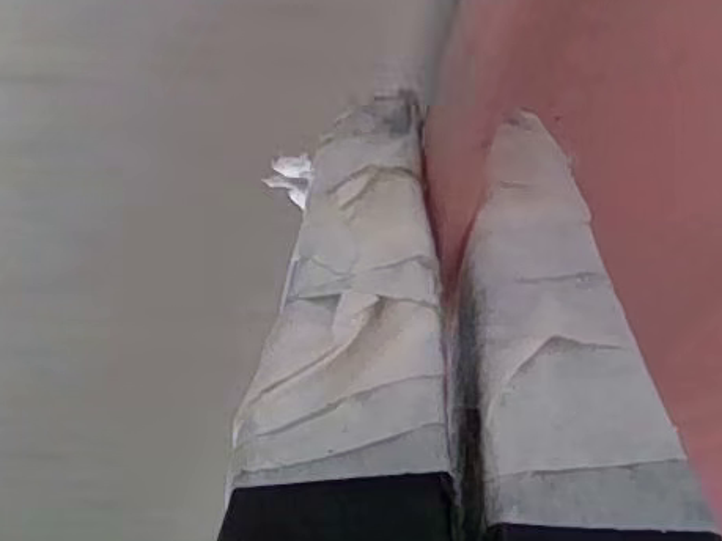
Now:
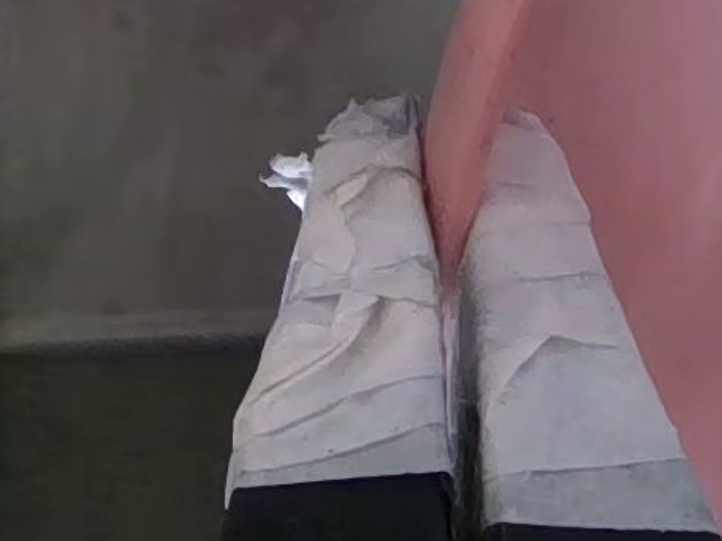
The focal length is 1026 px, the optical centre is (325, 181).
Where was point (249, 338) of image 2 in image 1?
hidden
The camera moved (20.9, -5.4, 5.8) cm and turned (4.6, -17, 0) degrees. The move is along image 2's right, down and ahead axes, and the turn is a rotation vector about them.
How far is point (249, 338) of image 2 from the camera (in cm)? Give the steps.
Same point in image 1: hidden, so can't triangulate
Depth by eye ≈ 45.7 cm
